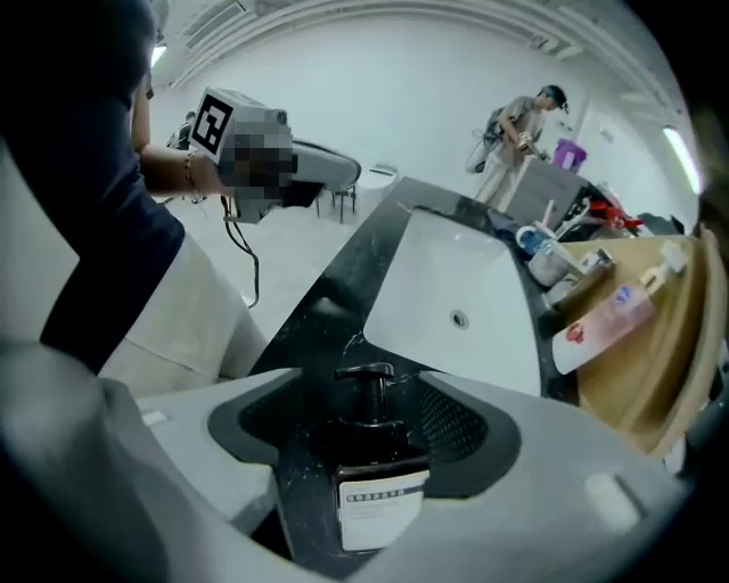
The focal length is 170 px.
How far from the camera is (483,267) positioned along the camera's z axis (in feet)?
1.174

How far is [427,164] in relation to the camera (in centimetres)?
171.3

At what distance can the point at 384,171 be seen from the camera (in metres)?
1.829

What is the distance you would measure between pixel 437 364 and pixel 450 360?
23mm

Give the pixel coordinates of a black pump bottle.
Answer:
(370, 450)

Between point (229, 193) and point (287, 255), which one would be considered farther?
point (287, 255)

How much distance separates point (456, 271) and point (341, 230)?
1.528 meters

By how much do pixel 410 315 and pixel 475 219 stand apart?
44.9 cm

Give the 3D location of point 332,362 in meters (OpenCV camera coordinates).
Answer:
(-0.033, 0.082, 0.180)

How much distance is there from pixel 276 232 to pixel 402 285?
5.710 feet

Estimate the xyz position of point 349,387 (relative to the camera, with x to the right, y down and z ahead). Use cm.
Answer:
(-1.4, 10.3, 16.4)

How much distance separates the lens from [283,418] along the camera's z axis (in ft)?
0.210

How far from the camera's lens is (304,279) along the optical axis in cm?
131.0

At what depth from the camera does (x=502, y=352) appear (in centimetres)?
22.4

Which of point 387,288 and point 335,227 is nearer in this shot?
point 387,288

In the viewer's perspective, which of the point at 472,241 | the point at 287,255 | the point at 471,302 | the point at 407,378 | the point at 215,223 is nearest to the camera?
the point at 407,378

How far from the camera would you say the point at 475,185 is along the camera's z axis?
163.5cm

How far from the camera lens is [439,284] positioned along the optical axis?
30.1 centimetres
